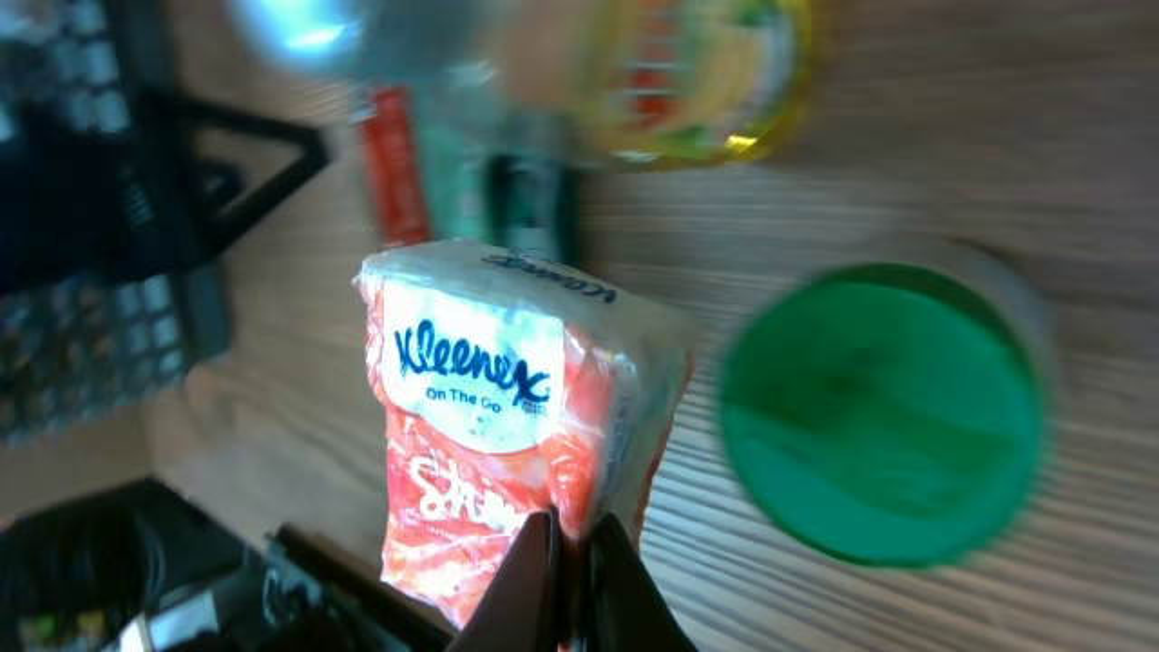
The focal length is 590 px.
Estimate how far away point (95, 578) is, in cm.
124.6
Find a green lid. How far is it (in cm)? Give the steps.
Position in the image: (882, 397)
Opposite edges: (800, 290), (972, 548)
Size in pixels = sqrt((972 - 800)^2 + (548 - 290)^2) = 310 px
True size ≈ 6.1 cm
Depth = focal length * true size / size in pixels = 590 * 6.1 / 310 = 11.6 cm
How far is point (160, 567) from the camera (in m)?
1.337
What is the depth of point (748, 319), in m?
0.221
